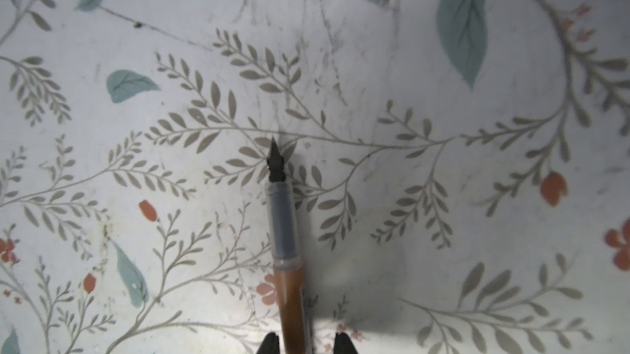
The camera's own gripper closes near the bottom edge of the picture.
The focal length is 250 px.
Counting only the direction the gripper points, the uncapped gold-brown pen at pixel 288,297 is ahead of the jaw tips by 1.0 centimetres.
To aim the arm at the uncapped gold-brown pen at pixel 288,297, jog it 0.9 centimetres left and 1.5 centimetres up.
